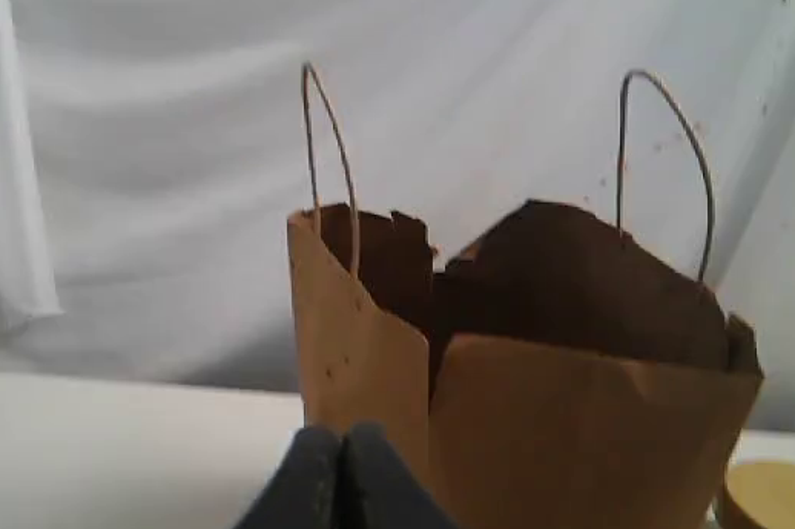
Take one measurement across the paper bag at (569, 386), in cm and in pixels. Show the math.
Real span: about 27.1 cm
Edge pixels: (290, 260), (726, 458)
Apparent span = sqrt((726 - 290)^2 + (458 - 260)^2) = 479 px
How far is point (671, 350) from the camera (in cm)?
40.8
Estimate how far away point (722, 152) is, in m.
0.827
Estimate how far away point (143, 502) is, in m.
0.594
